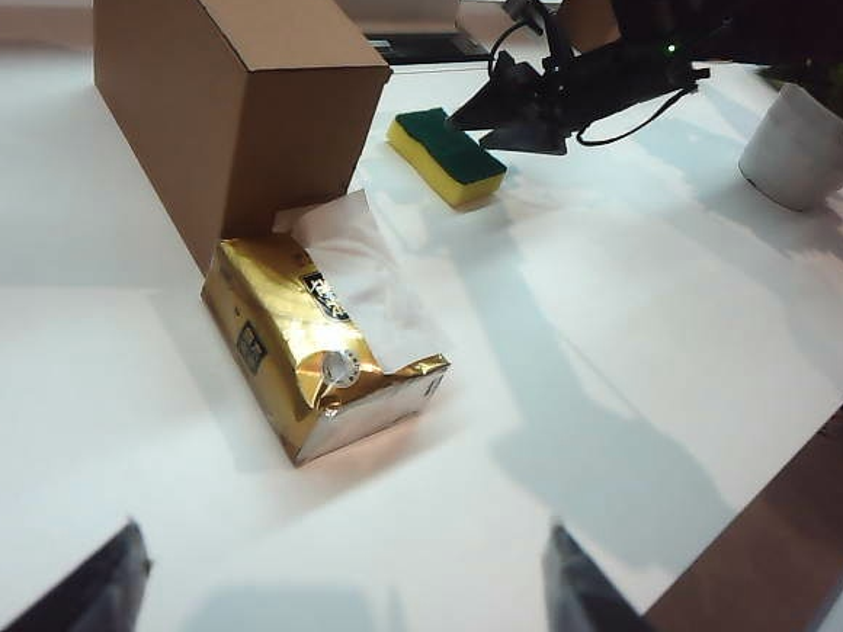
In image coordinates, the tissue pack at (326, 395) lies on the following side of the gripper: left.
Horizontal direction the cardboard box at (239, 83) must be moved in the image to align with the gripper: right.
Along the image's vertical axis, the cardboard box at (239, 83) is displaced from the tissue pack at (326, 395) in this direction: up.
